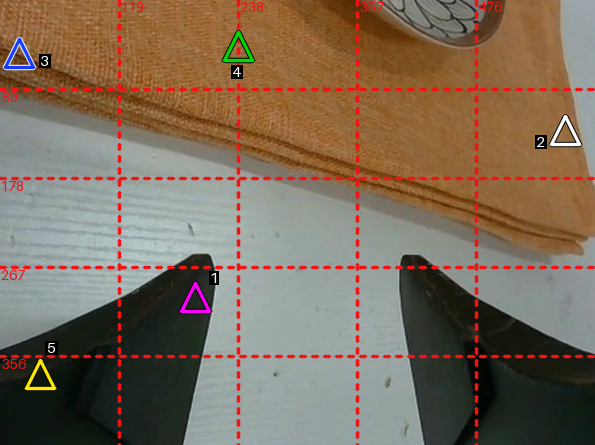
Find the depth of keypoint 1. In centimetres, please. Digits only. 12.9
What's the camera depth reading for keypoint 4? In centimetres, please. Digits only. 23.4
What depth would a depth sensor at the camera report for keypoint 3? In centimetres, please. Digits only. 16.4
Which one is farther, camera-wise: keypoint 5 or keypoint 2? keypoint 2
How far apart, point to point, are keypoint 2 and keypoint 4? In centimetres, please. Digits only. 31.4
